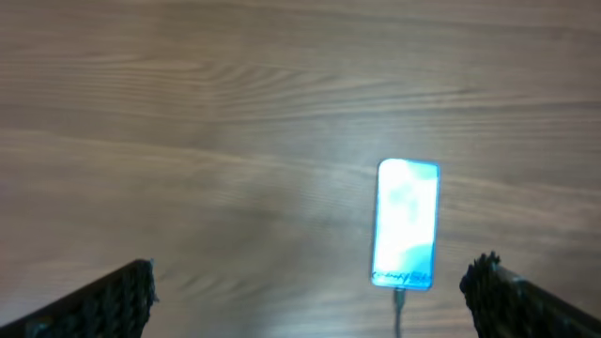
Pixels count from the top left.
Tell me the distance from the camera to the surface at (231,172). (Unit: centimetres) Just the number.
40.7

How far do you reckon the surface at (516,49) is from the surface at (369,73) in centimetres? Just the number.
20.7

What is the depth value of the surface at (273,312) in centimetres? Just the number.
38.9

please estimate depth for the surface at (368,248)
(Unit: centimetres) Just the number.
39.4

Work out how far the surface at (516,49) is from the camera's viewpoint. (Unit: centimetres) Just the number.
41.6

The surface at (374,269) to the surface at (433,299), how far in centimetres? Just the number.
8.6

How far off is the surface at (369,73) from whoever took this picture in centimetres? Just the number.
41.7

